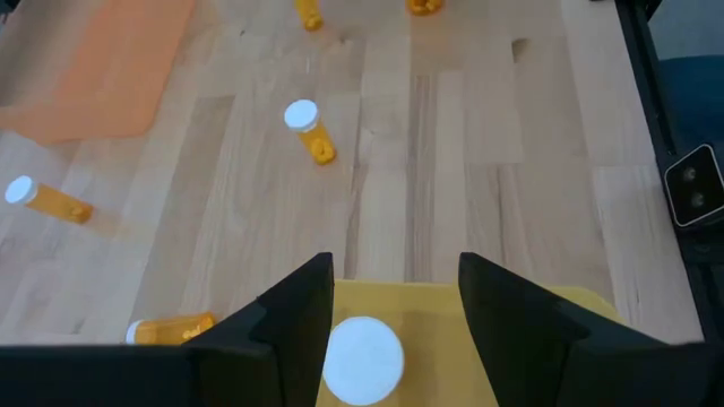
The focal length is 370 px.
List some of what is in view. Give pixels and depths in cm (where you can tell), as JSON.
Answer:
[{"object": "white-capped bottle", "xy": [362, 361], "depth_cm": 19.4}, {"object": "yellow bin", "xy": [584, 299]}]

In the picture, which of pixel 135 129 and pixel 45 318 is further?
pixel 135 129

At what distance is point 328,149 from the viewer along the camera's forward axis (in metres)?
0.319

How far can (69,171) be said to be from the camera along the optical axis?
0.398m

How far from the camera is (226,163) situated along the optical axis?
1.164 feet

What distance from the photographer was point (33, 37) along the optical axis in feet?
1.445

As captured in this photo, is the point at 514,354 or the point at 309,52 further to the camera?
the point at 309,52

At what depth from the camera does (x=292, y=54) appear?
392mm

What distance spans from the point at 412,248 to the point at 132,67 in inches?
16.19

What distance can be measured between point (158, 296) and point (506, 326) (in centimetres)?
31.8

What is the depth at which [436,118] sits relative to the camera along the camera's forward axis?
1.059 ft

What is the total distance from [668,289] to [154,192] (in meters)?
0.429

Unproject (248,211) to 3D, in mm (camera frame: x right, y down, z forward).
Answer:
(-104, 4, 328)

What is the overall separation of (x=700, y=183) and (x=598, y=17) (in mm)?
190

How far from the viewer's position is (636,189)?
0.861 feet

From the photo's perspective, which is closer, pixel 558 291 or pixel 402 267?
pixel 558 291

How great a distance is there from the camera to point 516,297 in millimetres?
75

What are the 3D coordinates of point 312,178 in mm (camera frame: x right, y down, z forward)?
(-46, -26, 327)
